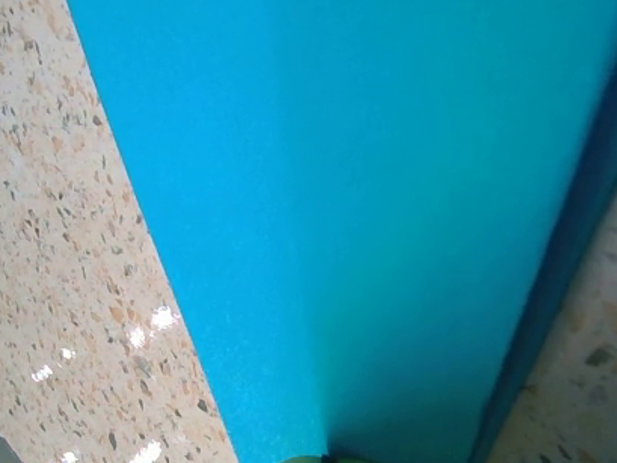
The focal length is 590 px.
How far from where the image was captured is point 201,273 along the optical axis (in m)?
0.10

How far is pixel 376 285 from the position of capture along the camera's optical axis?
0.242ft

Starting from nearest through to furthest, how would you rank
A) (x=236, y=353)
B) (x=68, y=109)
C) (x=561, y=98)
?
(x=561, y=98)
(x=236, y=353)
(x=68, y=109)

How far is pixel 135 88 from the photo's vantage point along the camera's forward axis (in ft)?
0.33

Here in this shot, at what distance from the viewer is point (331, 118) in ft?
0.24

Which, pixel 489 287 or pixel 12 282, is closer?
pixel 489 287

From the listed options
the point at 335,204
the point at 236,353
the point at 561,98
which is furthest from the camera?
the point at 236,353

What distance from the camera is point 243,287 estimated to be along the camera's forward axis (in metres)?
0.09

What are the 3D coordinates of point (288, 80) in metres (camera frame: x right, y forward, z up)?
(-0.002, 0.076, 0.019)

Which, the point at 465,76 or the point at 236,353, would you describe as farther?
the point at 236,353

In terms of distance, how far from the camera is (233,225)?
92 mm

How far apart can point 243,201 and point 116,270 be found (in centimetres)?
4.9

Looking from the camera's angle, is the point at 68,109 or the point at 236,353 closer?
the point at 236,353

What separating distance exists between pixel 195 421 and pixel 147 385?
0.02 meters

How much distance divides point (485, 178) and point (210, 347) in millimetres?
63

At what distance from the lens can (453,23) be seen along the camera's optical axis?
5.8 cm

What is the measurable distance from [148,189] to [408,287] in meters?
0.06

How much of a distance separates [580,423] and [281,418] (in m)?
0.05

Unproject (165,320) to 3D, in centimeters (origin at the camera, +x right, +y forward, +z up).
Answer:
(-2.8, 11.6, -1.8)

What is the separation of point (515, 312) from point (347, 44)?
35mm

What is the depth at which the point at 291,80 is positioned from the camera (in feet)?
0.25

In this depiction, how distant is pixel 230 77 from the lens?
0.275ft

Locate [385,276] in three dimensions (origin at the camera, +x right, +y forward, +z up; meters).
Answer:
(0.010, 0.073, -0.006)
